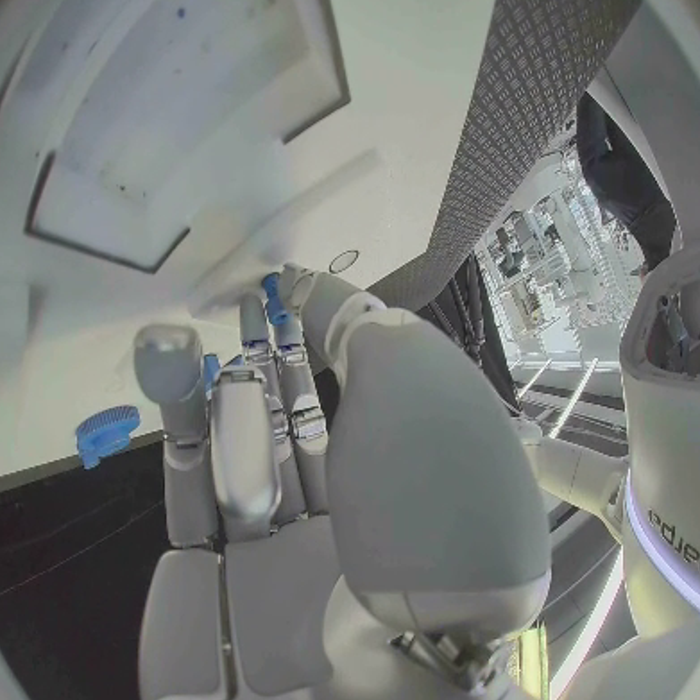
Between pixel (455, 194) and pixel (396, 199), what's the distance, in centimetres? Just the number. 7.1
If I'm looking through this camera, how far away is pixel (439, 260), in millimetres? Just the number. 315
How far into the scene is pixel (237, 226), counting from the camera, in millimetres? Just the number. 80
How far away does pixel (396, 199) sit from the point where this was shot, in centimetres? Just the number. 13.1
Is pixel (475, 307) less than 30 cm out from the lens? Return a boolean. False
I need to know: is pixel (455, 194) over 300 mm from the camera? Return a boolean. False
